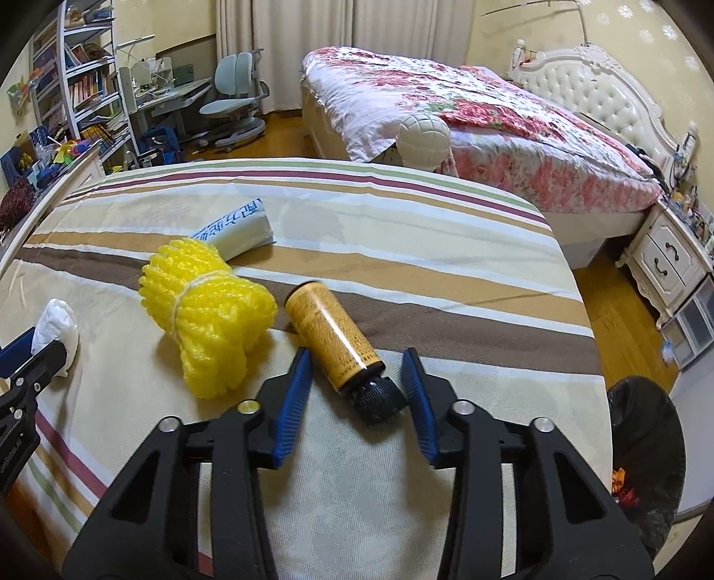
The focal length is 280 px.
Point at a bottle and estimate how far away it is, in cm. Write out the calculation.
Pixel: (346, 355)
Endpoints: (321, 367), (364, 336)
Size in the image = √((364 - 321)² + (367 - 336)²) = 53 px
True size ≈ 2.2 cm
Depth = focal length × true size / size in the image = 280 × 2.2 / 53 = 11.6 cm
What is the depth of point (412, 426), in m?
0.106
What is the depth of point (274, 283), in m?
0.152
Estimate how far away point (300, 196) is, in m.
0.212
